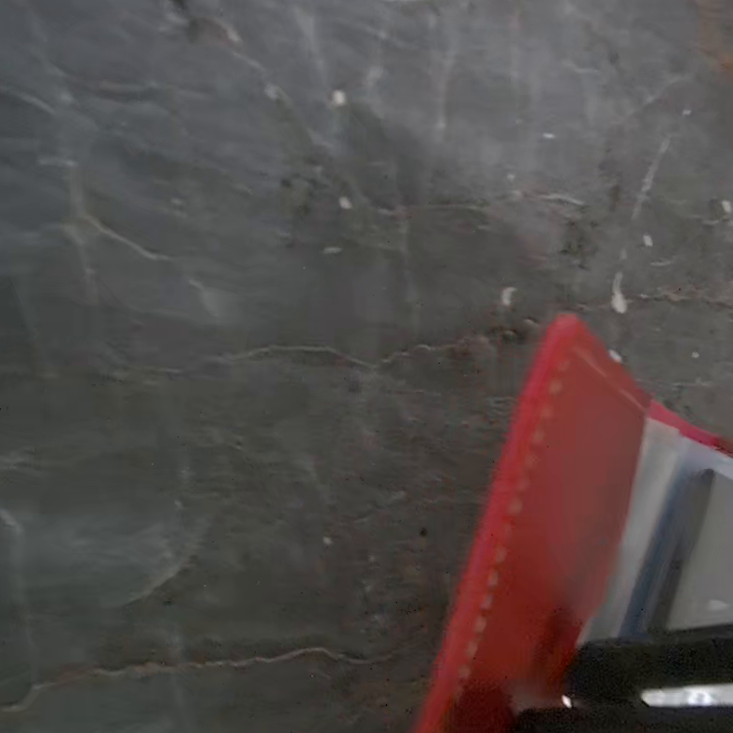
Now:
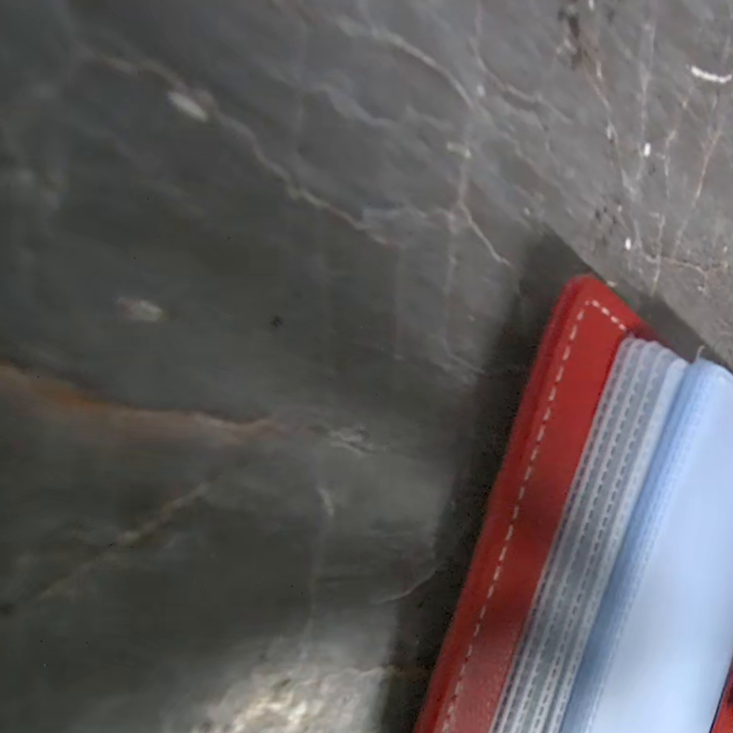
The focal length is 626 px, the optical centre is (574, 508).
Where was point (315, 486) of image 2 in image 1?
out of view
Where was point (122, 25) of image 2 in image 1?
out of view
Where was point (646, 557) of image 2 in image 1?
moved
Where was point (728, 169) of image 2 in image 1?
[483, 88]
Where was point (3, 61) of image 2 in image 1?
out of view
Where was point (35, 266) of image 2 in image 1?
out of view
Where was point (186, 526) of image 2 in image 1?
out of view
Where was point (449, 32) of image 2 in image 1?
[3, 51]
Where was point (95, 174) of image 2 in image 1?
out of view
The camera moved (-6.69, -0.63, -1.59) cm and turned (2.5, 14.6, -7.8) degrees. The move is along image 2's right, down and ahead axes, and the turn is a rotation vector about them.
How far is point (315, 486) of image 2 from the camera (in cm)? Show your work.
Match in image 1: out of view, so can't triangulate
Estimated depth ≈ 7.9 cm
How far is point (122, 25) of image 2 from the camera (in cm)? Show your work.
Match in image 1: out of view, so can't triangulate
Estimated depth ≈ 5.5 cm
